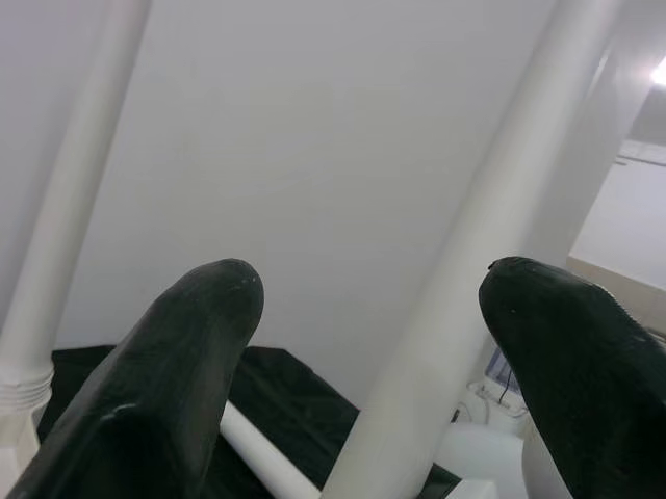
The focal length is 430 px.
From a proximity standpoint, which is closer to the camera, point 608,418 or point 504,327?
point 608,418

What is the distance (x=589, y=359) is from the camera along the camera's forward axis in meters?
0.066

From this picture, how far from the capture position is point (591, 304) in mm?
69

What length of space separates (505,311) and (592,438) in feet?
0.094

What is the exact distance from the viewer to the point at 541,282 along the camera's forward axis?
0.263 ft

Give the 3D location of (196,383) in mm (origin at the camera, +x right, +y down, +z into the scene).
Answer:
(-21, 20, 63)

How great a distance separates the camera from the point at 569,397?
7.0 centimetres

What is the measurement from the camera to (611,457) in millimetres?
62

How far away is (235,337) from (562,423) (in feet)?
0.199

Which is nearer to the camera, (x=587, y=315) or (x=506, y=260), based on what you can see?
(x=587, y=315)

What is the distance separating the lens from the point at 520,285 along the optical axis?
85mm

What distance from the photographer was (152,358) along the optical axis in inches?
2.39

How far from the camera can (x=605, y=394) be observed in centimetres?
6.3

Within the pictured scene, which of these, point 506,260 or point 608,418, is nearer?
point 608,418

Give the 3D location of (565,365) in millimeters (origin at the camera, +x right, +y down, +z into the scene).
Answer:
(39, 20, 71)

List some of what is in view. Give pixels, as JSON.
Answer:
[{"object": "tilted leg", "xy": [469, 271]}]
